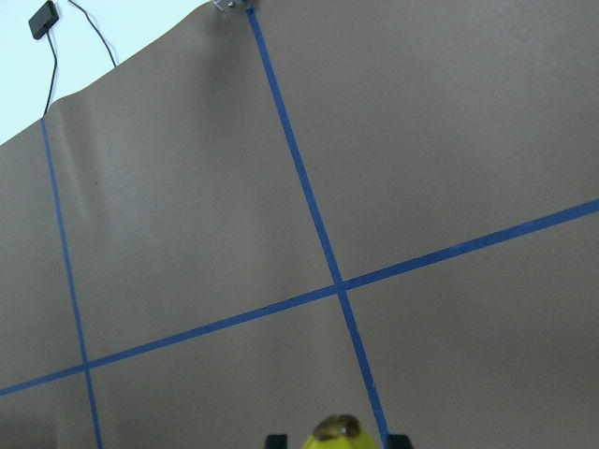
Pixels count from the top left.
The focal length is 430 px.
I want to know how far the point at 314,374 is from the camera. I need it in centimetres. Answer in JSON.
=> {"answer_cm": 46.5}
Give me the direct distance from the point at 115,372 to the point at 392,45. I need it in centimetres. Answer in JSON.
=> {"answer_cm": 54.1}
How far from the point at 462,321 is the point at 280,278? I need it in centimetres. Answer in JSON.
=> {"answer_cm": 19.8}
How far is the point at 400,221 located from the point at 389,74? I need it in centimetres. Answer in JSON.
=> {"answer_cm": 15.7}
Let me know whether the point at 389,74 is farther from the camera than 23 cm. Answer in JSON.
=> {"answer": true}
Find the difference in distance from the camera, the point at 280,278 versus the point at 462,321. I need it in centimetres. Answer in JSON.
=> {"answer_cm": 8.6}
